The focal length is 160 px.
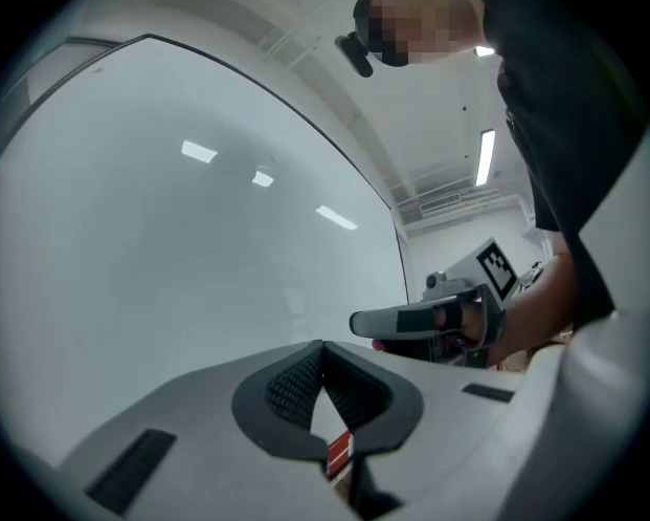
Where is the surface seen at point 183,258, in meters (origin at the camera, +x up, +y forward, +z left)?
(0.003, 0.129, 0.144)

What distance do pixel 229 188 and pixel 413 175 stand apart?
3495 mm

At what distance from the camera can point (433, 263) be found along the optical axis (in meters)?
3.212

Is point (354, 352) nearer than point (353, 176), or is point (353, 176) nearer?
point (354, 352)

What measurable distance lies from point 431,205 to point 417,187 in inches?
20.25

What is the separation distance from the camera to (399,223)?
313.6cm

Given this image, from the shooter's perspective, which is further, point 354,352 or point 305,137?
point 305,137

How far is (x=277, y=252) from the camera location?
22.6 centimetres

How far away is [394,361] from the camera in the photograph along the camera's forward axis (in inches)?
2.79

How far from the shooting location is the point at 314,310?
0.257 m

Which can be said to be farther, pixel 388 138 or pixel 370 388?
pixel 388 138

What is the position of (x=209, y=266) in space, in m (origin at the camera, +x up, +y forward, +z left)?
(-0.007, 0.149, 0.125)

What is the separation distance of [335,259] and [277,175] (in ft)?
0.656

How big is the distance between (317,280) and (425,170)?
3.451 metres

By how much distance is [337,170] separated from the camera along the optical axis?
0.447m

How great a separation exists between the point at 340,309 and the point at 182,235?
288 mm

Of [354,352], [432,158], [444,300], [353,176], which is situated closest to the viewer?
[354,352]

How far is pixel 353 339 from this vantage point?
330mm

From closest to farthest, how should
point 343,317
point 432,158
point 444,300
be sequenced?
1. point 444,300
2. point 343,317
3. point 432,158

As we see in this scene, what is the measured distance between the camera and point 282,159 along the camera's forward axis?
0.269 meters

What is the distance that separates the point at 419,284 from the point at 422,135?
116.21 inches

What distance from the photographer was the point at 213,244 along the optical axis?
0.156 m

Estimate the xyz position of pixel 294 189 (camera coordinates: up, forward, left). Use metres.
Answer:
(0.135, 0.280, 0.057)
